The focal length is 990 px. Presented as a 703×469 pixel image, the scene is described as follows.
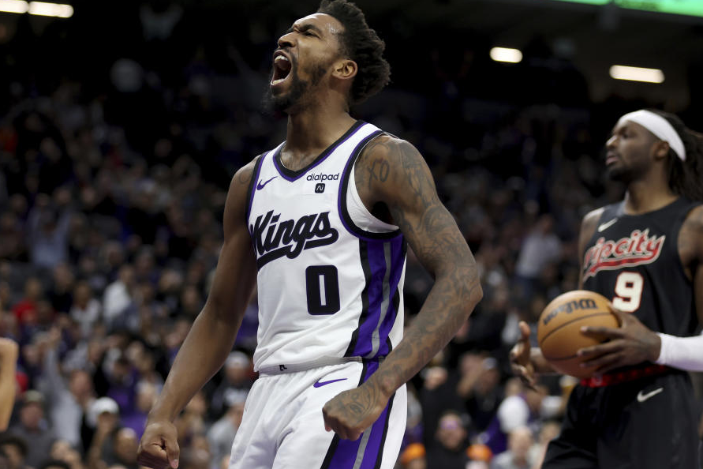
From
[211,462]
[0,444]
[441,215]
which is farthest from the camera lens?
[211,462]

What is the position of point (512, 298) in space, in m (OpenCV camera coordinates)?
(2.35, 0.93, 14.40)

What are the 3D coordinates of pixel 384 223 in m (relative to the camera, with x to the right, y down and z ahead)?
(0.10, -0.03, 3.09)

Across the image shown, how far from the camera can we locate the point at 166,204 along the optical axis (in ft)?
47.2

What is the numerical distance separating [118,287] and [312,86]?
9036 millimetres

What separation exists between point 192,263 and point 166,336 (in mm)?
1837

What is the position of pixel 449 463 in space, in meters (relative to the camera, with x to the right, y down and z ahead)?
(0.99, 2.31, 9.98)

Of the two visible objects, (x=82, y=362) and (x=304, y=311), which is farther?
(x=82, y=362)

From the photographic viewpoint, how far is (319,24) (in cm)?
329

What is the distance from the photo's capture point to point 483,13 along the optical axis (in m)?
19.4

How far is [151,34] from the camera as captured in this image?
17.9 metres

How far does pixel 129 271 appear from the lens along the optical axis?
1189 cm

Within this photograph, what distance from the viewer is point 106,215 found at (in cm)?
1360

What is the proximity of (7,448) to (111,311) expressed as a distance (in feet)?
12.7

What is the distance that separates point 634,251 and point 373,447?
1978 mm

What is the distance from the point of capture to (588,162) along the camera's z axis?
19.2 metres

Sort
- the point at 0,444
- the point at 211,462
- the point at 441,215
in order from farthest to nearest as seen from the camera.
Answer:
the point at 211,462
the point at 0,444
the point at 441,215

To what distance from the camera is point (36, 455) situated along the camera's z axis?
8.76m

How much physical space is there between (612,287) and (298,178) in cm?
184

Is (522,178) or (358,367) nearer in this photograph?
(358,367)

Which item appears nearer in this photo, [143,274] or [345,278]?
[345,278]

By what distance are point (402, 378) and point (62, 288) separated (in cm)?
953

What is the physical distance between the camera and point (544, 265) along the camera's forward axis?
50.3 ft
